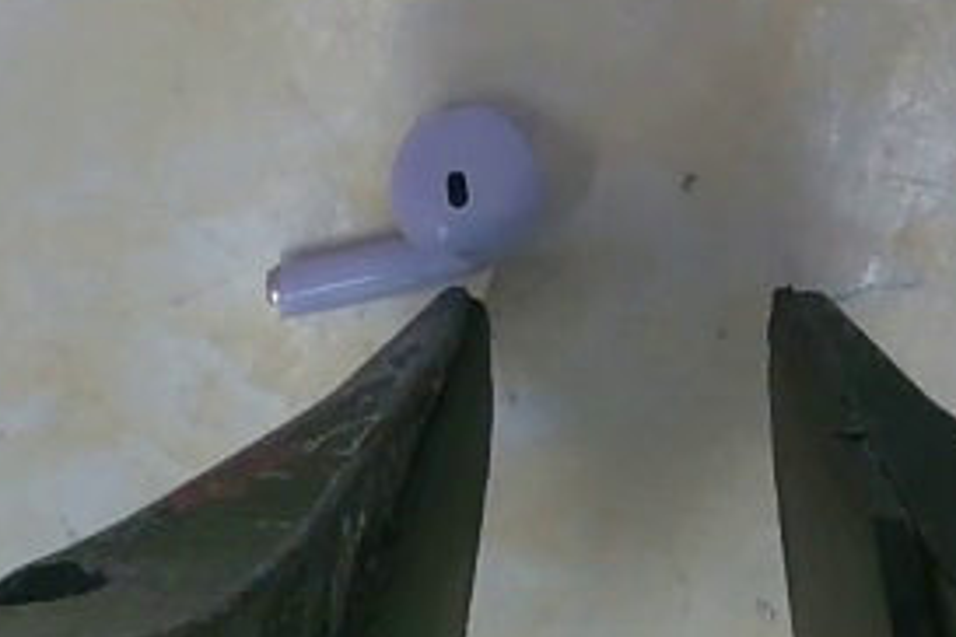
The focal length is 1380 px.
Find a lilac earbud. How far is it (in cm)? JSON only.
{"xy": [467, 169], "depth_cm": 14.7}
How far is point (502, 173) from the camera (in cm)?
14.8
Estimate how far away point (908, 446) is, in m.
0.098
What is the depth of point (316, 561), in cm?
7.8
